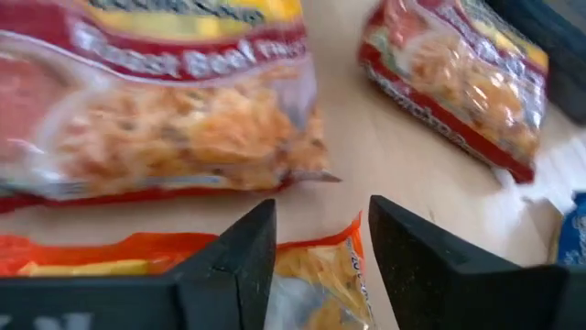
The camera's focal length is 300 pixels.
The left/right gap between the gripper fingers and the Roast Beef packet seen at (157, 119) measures 2.2 inches left.
